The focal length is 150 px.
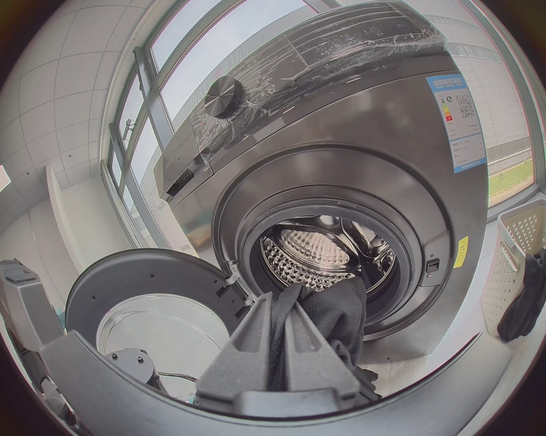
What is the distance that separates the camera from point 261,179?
0.669 ft

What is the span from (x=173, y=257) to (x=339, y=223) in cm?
47.3

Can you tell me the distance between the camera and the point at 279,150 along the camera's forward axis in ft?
0.561

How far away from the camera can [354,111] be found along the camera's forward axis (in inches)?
4.68

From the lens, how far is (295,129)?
0.151 meters

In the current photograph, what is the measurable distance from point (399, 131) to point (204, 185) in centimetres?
28.9

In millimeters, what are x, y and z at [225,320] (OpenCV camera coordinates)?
(-108, 233, 286)

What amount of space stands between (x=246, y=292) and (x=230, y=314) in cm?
6.9

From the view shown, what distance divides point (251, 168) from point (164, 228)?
2.307 m

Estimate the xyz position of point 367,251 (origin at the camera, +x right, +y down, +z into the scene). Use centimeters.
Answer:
(34.1, 12.1, 47.6)

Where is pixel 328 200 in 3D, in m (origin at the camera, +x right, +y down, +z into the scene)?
(0.068, -0.022, 0.180)

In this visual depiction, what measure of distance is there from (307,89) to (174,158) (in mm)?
263

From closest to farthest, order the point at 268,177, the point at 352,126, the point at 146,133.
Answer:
1. the point at 352,126
2. the point at 268,177
3. the point at 146,133

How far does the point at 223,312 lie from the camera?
11.25 inches

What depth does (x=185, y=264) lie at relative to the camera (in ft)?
0.843

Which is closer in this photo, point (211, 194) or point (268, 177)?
point (268, 177)

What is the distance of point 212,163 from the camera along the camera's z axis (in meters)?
0.214

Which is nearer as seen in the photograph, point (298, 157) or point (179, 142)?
point (298, 157)

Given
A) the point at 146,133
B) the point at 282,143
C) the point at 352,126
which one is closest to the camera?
the point at 352,126

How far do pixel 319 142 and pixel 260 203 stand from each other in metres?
0.123

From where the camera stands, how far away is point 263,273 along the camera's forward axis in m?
0.348

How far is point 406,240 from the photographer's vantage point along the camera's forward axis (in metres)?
0.157
